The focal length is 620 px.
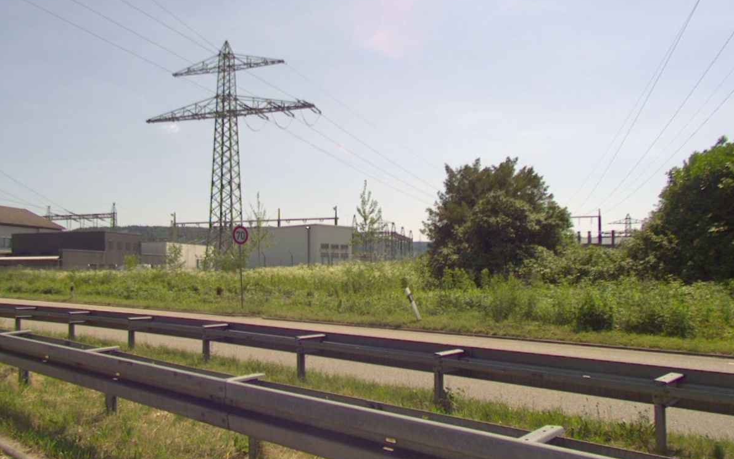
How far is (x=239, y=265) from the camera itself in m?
35.5

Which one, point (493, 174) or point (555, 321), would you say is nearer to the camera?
point (555, 321)

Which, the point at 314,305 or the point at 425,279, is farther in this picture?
the point at 425,279

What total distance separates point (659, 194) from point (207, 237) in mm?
42626

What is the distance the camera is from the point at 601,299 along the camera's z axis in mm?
16537

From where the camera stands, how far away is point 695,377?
33.2ft

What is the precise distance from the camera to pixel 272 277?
29766 mm

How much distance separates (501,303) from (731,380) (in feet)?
27.5

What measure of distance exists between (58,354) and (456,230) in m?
20.4

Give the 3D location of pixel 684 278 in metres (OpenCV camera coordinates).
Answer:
(10.40, 1.59, 21.67)

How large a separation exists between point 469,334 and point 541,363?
5.54 meters

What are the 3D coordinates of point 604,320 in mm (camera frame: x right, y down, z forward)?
(5814, 2210, 15992)

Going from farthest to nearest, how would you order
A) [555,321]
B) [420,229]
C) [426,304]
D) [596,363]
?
[420,229], [426,304], [555,321], [596,363]

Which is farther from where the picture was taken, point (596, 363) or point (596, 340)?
point (596, 340)

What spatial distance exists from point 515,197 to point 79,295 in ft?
81.7

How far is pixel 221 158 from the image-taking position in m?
59.9

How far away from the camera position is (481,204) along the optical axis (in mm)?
26891

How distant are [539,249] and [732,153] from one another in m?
7.18

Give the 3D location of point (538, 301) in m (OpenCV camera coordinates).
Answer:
(4.64, 1.94, 17.46)

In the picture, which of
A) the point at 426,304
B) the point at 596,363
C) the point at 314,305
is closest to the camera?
the point at 596,363

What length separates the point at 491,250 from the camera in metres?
28.6

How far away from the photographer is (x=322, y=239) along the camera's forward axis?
38.9 meters

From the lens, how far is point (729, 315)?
15.2 meters
